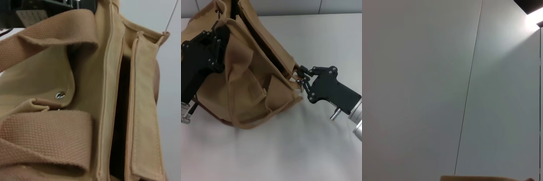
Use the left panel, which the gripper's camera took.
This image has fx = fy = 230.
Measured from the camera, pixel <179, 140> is 50 cm away.
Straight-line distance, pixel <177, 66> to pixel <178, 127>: 14 cm.
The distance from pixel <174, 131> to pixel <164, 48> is 21 cm.
